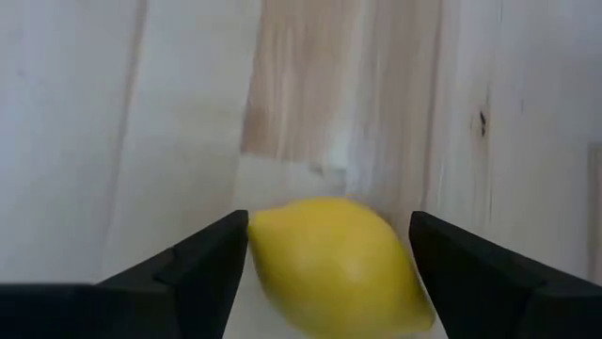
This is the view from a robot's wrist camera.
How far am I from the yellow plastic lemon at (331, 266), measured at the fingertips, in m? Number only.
0.022
